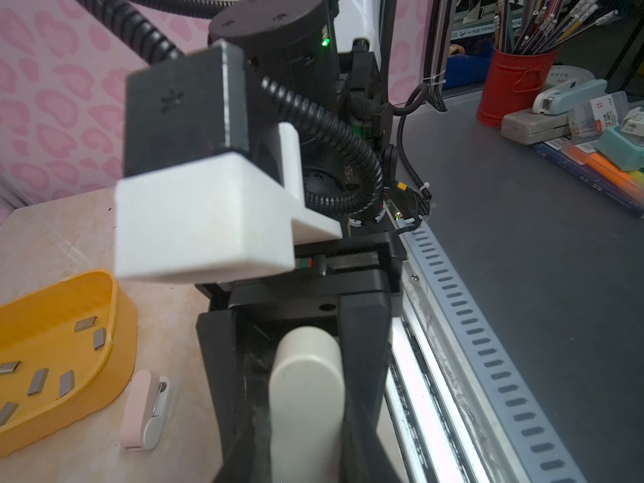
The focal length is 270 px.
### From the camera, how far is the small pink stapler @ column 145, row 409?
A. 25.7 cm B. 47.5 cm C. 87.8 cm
A.

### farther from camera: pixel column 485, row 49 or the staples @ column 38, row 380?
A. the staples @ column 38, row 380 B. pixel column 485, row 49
B.

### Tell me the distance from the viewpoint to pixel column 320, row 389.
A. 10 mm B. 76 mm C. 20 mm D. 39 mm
B.

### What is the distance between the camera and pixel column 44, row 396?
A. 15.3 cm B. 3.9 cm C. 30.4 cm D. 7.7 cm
C.

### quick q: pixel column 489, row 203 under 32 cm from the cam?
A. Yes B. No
B.

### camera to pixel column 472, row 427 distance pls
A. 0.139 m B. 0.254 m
B.

